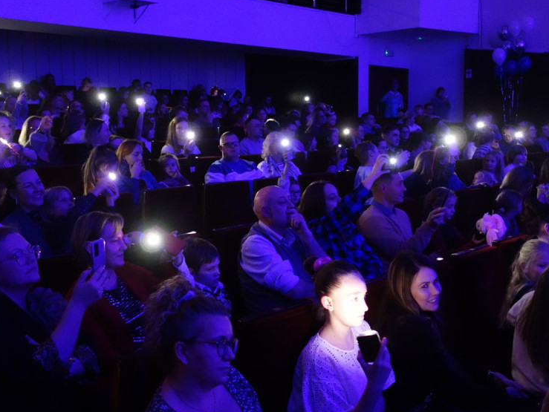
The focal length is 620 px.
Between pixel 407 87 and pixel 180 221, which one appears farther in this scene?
pixel 407 87

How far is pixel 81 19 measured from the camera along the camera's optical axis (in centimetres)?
738

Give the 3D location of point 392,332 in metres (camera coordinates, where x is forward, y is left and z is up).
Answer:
(2.17, -0.41, -0.44)

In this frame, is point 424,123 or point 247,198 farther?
point 424,123

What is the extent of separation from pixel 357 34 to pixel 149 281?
9.43m

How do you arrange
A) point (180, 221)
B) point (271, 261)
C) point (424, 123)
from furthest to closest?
point (424, 123)
point (180, 221)
point (271, 261)

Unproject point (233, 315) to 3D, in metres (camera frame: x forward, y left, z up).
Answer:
(2.92, 0.19, -0.51)

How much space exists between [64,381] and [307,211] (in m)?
1.82

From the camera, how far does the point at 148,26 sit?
8075 mm

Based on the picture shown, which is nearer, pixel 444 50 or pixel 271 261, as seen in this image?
pixel 271 261

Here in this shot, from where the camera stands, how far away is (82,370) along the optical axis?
1.68 metres

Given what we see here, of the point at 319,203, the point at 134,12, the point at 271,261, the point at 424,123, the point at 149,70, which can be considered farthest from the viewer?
the point at 149,70

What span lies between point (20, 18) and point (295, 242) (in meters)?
5.48

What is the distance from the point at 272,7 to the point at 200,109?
291 centimetres

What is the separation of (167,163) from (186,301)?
2.98 m

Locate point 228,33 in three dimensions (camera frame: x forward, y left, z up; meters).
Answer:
(8.98, 0.68, 2.53)

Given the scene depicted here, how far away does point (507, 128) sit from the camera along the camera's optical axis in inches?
291

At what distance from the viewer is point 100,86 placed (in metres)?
10.6

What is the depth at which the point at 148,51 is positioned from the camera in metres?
11.1

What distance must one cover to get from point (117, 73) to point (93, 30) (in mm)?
2893

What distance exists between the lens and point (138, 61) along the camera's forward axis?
36.0 ft

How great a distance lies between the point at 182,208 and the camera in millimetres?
3896

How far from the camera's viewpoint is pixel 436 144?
689 centimetres
